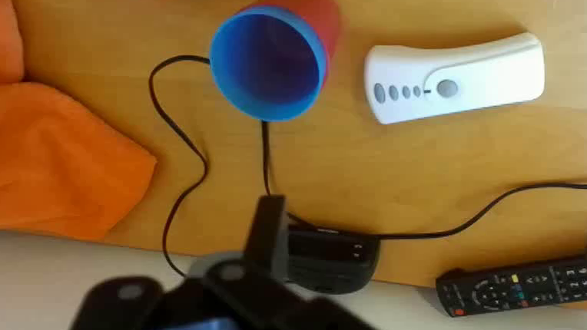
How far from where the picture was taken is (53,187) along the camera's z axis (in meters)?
0.548

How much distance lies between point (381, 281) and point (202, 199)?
205 mm

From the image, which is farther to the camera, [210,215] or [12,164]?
[210,215]

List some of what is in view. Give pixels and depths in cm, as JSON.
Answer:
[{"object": "black remote", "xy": [521, 287], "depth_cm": 50.3}, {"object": "blue cup", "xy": [269, 63], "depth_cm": 42.8}, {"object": "white remote", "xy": [457, 79], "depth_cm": 40.1}, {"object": "red-pink cup", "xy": [322, 14], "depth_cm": 38.8}]

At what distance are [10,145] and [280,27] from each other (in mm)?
272

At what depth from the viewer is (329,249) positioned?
21.37 inches

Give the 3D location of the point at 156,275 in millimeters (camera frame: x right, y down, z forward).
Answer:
(-149, 120, 628)

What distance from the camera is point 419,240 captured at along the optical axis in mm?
541

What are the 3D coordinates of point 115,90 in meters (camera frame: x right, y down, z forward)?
(-0.166, -0.070, 0.539)

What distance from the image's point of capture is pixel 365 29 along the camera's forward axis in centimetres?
43.5

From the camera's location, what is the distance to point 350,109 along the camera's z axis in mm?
480

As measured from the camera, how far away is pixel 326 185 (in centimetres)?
53.5

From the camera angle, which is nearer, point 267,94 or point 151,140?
point 267,94

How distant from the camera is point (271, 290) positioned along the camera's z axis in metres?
0.109

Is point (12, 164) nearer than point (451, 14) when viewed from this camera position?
No

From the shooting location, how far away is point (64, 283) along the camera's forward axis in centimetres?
61.3

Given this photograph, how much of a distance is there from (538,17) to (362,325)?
0.369 metres

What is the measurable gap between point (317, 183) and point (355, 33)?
0.518ft
